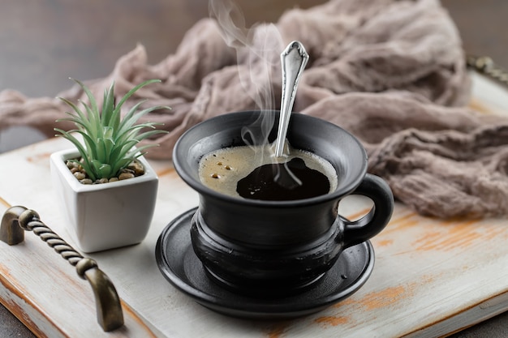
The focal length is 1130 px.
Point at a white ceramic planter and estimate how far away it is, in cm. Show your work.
Location: (105, 206)
Edge pixels: (53, 188), (150, 222)
Size in the image = √((150 - 53)² + (222 - 188)²) = 103 px
Real size ≈ 6.3 cm
Distance from the camera = focal length · real size / size in the image = 1130 · 6.3 / 103 = 69.1 cm
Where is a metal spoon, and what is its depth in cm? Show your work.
Location: (289, 87)
Edge pixels: (277, 156), (297, 41)
Size in the image = √((297 - 277)² + (156 - 41)²) = 117 px
Real size ≈ 7.0 cm
Distance from the camera = focal length · real size / size in the image = 1130 · 7.0 / 117 = 67.6 cm
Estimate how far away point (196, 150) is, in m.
0.670
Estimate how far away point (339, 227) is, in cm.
66.3
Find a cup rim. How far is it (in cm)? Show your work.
Location: (265, 203)
Edge pixels: (173, 162), (363, 177)
Size in the image = √((363 - 173)² + (177 - 162)²) = 191 px
Real size ≈ 10.4 cm
Distance from the camera = focal length · real size / size in the image = 1130 · 10.4 / 191 = 61.5 cm
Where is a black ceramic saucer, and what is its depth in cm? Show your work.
Location: (257, 307)
Edge pixels: (158, 265), (356, 289)
Size in the image = √((356 - 158)² + (289 - 265)²) = 199 px
Real size ≈ 11.7 cm
Distance from the camera = focal length · real size / size in the image = 1130 · 11.7 / 199 = 66.4 cm
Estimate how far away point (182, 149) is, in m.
0.652
